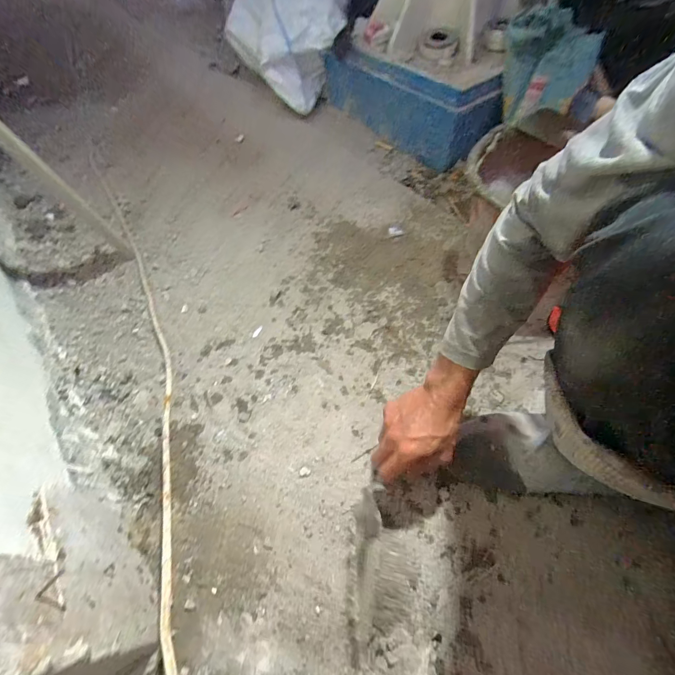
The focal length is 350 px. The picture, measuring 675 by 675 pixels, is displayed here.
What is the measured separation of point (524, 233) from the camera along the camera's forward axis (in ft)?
1.129

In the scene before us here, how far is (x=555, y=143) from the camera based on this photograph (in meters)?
0.691

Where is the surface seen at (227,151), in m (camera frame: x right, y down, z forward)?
(-0.350, -0.587, 1.090)

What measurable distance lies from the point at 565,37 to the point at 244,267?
0.907 m

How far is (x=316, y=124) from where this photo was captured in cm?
119.5

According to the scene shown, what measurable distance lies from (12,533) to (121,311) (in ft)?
1.646

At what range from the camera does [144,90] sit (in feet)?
4.506

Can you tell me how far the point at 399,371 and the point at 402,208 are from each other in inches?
18.44

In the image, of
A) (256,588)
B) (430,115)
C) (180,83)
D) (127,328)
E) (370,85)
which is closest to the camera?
(256,588)

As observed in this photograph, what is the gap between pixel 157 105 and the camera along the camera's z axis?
4.578 ft

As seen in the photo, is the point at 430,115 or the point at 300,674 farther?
the point at 430,115

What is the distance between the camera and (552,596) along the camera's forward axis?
46.8cm

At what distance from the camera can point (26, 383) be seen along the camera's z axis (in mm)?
499

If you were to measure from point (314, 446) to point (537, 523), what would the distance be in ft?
1.121

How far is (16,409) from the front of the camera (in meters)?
0.431

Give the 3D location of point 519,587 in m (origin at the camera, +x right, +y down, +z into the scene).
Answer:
(0.244, 0.336, 0.469)

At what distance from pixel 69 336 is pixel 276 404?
44.9 centimetres

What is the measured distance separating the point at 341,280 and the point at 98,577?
0.619m

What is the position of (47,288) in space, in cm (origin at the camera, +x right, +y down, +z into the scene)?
(-64.6, -11.0, 75.5)

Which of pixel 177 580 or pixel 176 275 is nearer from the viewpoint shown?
pixel 177 580

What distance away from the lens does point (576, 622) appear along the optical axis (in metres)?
0.453

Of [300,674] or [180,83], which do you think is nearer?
[300,674]

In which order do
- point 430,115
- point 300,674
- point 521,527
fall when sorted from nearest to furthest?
point 300,674
point 521,527
point 430,115
